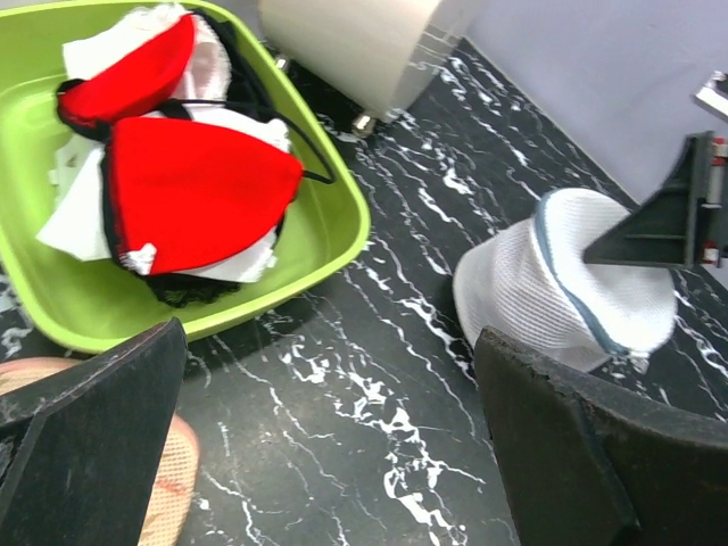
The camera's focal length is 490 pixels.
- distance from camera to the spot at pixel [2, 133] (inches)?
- That's 16.9 inches.
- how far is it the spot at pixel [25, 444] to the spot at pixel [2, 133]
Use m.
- approx 0.482 metres
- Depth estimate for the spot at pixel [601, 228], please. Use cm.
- Its depth is about 45.0 centimetres.
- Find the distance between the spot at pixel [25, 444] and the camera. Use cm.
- Roughly 7.1 centimetres from the viewpoint.
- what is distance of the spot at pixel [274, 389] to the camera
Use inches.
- The depth is 16.0 inches.
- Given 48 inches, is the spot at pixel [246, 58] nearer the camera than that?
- Yes
